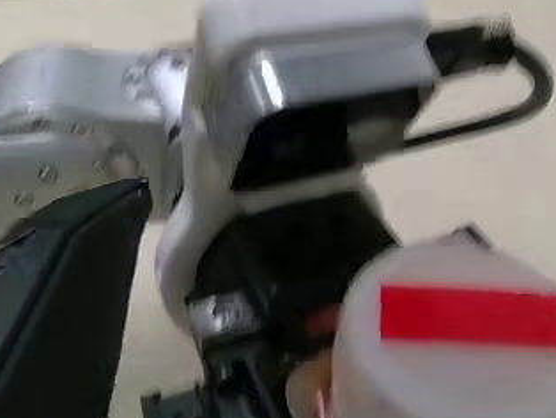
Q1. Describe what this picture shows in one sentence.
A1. A blurry close-up of a silver and black robot arm with a cable, next to a whitish rounded object with a coloured strip on it, against a pale beige background.

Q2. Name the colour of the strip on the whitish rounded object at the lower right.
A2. Bright red

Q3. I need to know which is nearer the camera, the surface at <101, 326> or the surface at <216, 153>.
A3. the surface at <101, 326>

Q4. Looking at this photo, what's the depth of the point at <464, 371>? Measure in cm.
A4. 10.1 cm

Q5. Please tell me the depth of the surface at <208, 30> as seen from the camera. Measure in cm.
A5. 13.7 cm

